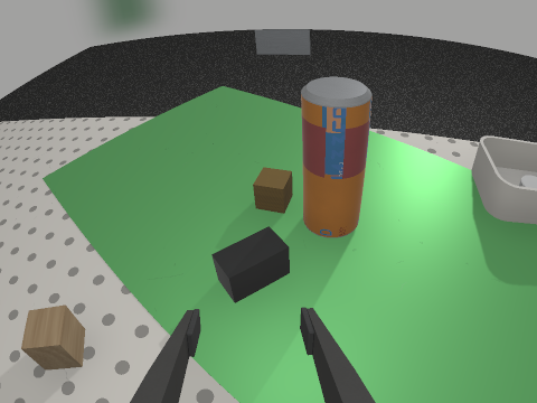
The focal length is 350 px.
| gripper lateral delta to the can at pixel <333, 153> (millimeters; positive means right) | 62 |
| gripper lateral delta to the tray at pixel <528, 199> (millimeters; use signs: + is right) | 278 |
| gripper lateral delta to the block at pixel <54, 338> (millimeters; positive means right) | -140 |
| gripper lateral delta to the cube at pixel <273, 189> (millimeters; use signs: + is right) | 23 |
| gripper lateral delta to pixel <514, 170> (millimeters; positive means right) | 333 |
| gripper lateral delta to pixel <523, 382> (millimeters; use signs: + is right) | 197 |
